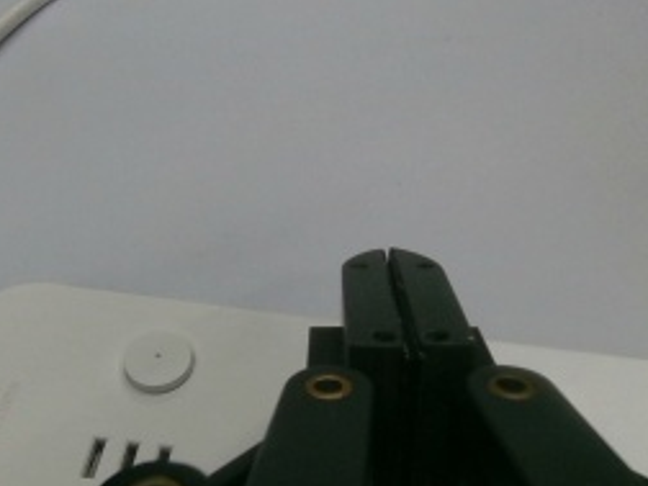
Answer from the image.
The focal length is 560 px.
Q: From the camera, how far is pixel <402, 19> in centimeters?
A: 30.8 centimeters from the camera.
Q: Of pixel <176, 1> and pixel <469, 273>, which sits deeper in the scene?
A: My answer is pixel <176, 1>.
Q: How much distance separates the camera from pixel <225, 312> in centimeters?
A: Its depth is about 13.0 centimeters.
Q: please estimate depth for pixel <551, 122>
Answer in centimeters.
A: The depth is 25.6 centimeters.
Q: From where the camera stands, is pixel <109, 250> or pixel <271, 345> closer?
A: pixel <271, 345>
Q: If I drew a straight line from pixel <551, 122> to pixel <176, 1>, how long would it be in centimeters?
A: It's about 19.8 centimeters.
